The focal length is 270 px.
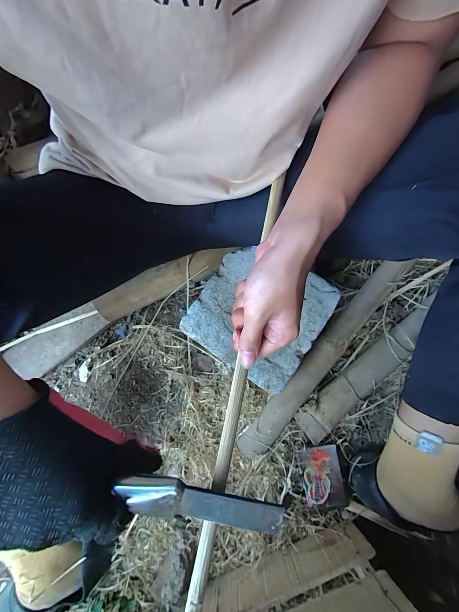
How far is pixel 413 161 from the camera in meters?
0.28

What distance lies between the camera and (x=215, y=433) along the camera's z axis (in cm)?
46.8

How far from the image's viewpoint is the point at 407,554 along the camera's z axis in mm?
437

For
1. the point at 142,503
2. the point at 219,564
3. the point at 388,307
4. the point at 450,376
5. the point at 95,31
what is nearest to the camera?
the point at 95,31

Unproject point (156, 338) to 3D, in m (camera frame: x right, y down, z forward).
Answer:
(-0.142, 0.063, 0.522)

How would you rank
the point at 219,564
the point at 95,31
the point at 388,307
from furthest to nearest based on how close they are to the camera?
the point at 388,307
the point at 219,564
the point at 95,31

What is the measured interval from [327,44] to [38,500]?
15.27 inches

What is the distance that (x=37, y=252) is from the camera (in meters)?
0.33

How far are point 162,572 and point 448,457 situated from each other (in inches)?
16.92

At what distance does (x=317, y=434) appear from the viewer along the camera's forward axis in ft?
1.41

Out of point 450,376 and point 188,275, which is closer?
point 450,376

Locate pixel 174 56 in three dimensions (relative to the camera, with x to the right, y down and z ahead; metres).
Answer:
(-0.038, -0.171, 0.184)

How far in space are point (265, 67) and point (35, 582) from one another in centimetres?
61.9

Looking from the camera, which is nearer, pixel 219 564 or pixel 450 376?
pixel 450 376

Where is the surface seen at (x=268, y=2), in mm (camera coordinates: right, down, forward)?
(24, -192, 170)

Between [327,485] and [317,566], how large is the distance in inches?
4.03

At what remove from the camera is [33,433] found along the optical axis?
0.19 metres

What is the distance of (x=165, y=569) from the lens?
396mm

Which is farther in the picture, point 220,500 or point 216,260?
point 216,260

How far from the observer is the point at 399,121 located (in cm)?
25.5

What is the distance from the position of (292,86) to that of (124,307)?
388mm

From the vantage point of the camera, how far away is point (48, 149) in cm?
33.5

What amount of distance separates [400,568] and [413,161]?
0.60 m
